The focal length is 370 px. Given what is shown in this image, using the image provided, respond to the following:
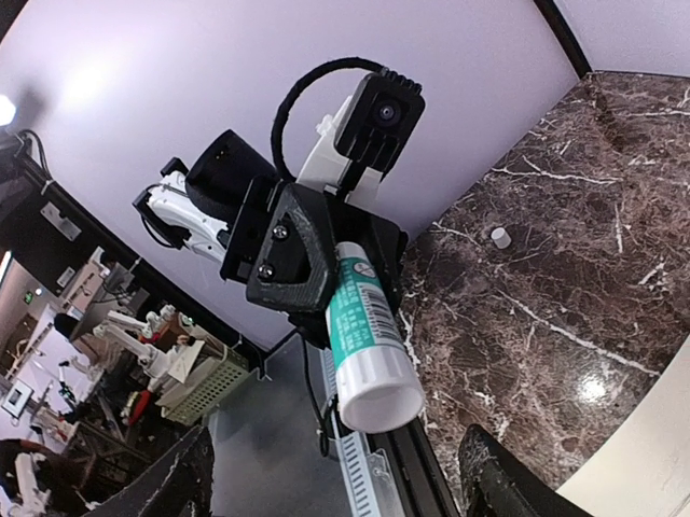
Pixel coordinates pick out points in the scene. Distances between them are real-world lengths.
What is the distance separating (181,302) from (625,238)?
30.84 inches

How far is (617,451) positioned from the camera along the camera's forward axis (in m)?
0.225

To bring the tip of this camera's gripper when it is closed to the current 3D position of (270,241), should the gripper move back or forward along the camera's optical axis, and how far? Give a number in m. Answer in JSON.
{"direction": "forward", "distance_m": 0.092}

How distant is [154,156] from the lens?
61.7cm

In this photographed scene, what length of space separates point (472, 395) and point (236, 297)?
0.533m

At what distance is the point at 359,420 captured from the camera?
9.6cm

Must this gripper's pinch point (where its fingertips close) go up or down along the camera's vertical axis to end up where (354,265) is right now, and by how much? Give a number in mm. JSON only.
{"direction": "up", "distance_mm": 50}

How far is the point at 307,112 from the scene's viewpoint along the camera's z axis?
628 millimetres

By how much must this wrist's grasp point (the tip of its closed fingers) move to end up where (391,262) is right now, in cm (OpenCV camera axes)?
(2.5, -5.1, 7.0)

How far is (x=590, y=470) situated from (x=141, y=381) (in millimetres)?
3347

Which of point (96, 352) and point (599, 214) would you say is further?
point (96, 352)

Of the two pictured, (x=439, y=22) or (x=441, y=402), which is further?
(x=439, y=22)

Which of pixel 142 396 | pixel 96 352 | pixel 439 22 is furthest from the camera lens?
pixel 96 352

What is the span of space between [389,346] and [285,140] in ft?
1.973

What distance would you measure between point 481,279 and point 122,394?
3290mm

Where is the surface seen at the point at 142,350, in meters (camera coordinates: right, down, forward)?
(-0.697, 0.331, 1.190)

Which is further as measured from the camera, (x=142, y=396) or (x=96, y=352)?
(x=96, y=352)

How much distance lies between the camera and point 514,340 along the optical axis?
0.396 metres

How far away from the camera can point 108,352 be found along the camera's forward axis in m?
2.784

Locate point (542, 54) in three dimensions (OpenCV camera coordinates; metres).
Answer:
(0.454, -0.448, 0.634)

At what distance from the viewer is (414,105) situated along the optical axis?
0.595ft

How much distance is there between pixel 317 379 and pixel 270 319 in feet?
0.721

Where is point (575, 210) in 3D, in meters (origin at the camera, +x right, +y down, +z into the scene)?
(0.338, -0.069, 0.443)

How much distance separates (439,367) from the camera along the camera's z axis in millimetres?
455

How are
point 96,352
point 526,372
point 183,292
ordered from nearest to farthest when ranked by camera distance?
point 526,372, point 183,292, point 96,352

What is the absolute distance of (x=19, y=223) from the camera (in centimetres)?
63.2

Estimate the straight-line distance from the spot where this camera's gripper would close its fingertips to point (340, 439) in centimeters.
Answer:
44.3
